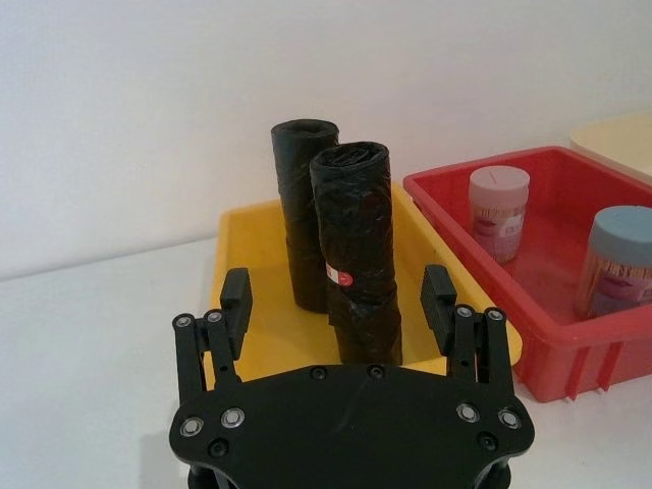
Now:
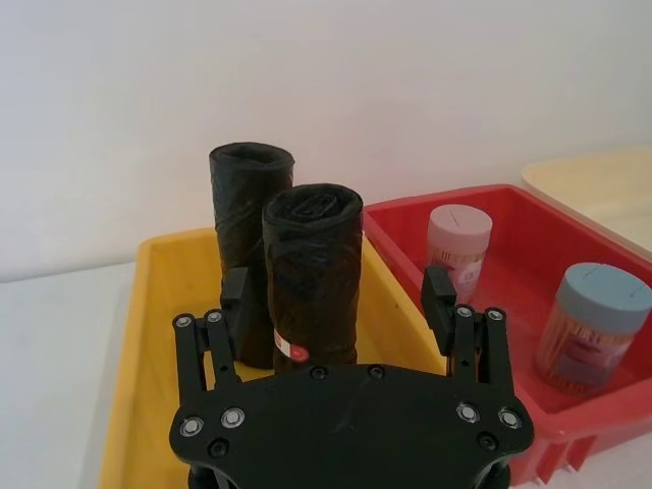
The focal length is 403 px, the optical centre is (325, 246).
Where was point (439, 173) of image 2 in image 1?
[486, 141]
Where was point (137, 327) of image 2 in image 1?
[221, 274]
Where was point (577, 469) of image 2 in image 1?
[604, 387]
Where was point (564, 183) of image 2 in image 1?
[620, 141]
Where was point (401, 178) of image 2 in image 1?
[448, 148]
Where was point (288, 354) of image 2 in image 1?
[337, 280]
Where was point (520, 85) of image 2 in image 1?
[566, 46]
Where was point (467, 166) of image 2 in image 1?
[515, 132]
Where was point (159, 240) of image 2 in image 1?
[235, 212]
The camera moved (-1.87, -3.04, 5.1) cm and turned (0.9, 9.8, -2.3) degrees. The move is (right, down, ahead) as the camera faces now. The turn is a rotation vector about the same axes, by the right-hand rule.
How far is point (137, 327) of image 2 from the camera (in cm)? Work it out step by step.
Same point in image 1: (221, 274)
Lens distortion: small
Without the rotation = (221, 274) rotated by (-0.9, -9.8, 2.3) degrees = (142, 276)
Disparity in y = 276 - 327 = -51 px
Pixels from centre = 276 - 246 = 30 px
Depth = (focal length * move down - pixels from centre * move ahead) / disparity = (403 * (-3.04) - 30 * 5.1) / (-51) = (-1225.12 - 153) / (-51) = -1378.12 / (-51) = 27.0 cm
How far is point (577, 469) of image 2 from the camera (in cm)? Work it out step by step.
Same point in image 1: (604, 387)
Lens distortion: small
Without the rotation = (604, 387) rotated by (-0.9, -9.8, 2.3) degrees = (508, 389)
Disparity in y = 389 - 469 = -80 px
Pixels from centre = 389 - 246 = 143 px
Depth = (focal length * move down - pixels from centre * move ahead) / disparity = (403 * (-3.04) - 143 * 5.1) / (-80) = (-1225.12 - 729.3) / (-80) = -1954.42 / (-80) = 24.4 cm
